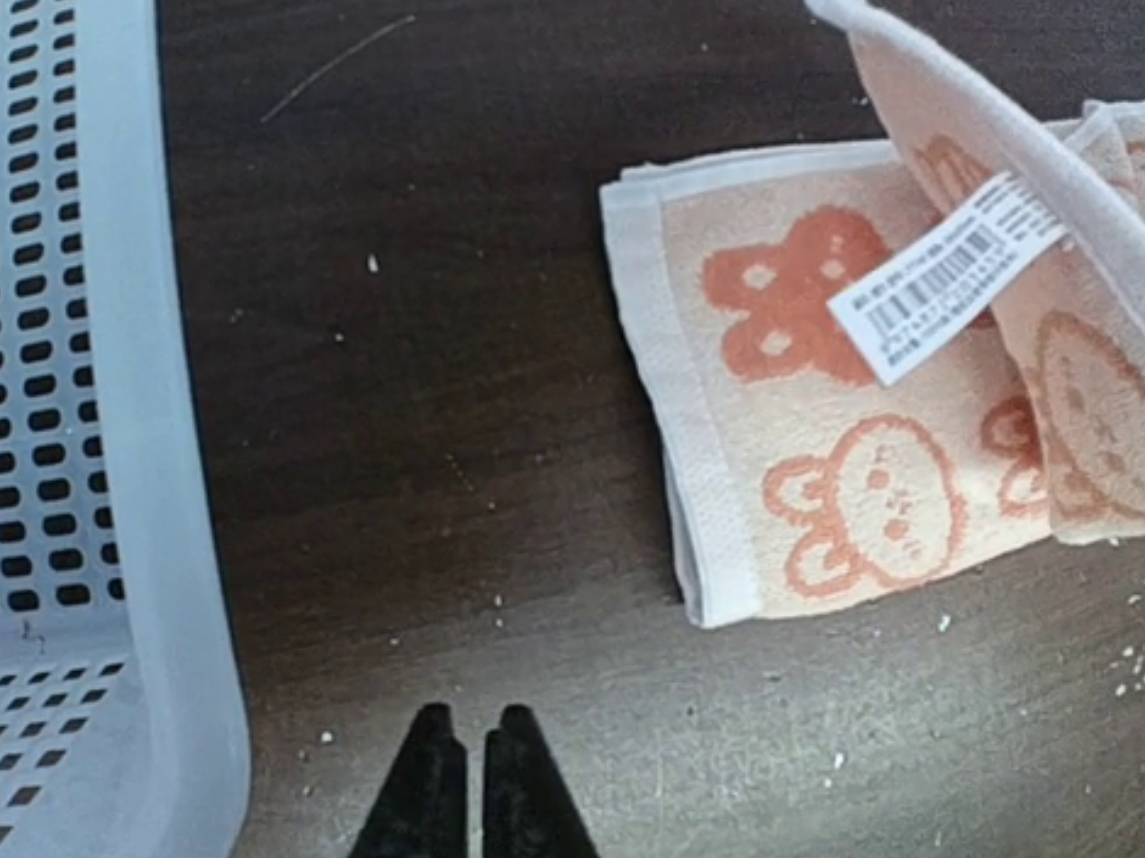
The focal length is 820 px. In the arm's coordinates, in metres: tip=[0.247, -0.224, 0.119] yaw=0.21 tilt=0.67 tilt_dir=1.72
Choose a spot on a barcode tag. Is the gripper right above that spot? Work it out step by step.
Barcode tag: pixel (919, 298)
Where the gripper would land: (454, 627)
Offset right in the image ≈ 0.064 m
Offset up in the image ≈ 0.058 m
Image right, in the arm's axes = (cos(yaw), sin(yaw)) = (cos(0.21), sin(0.21)) = (0.978, 0.208)
Image up, in the arm's axes = (-sin(yaw), cos(yaw)) = (-0.208, 0.978)
Move = offset right * image right + offset up * image up = 0.064 * (0.978, 0.208) + 0.058 * (-0.208, 0.978) = (0.051, 0.070) m
Target = tip + move = (0.247, -0.224) + (0.051, 0.070) = (0.298, -0.154) m
Distance to move = sqrt(0.051^2 + 0.070^2) = 0.087 m
Lined up (within 0.02 m)? 0.087 >= 0.02, so no
